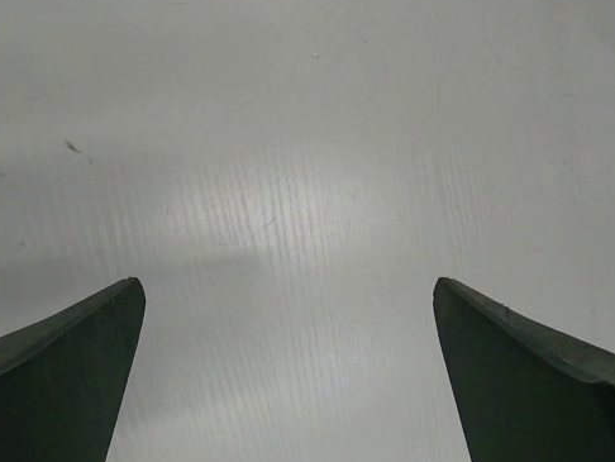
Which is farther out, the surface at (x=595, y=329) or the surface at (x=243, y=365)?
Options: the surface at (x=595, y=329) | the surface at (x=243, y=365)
the surface at (x=595, y=329)
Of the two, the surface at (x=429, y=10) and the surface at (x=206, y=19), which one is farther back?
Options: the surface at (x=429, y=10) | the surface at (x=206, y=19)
the surface at (x=429, y=10)
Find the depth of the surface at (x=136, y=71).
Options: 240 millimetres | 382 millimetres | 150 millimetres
240 millimetres
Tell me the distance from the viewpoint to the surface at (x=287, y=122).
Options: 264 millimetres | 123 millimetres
264 millimetres
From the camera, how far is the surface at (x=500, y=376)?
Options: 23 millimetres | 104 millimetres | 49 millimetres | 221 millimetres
104 millimetres
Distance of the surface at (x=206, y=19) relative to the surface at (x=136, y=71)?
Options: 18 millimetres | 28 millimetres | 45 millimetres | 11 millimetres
45 millimetres
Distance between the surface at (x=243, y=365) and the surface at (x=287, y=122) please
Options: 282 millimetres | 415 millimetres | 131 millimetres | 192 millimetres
131 millimetres
